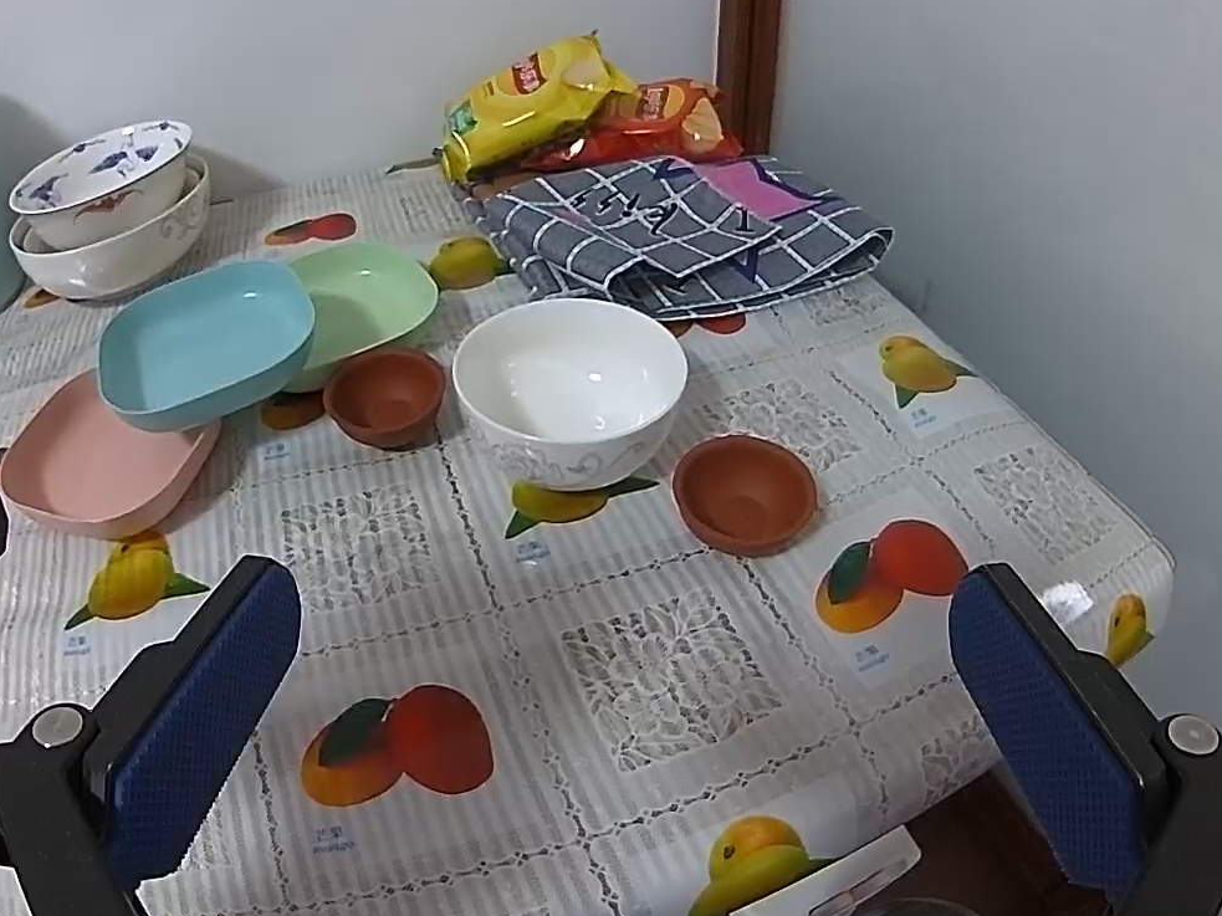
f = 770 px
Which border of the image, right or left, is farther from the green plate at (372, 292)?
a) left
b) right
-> b
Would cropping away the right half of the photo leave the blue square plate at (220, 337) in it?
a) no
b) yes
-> b
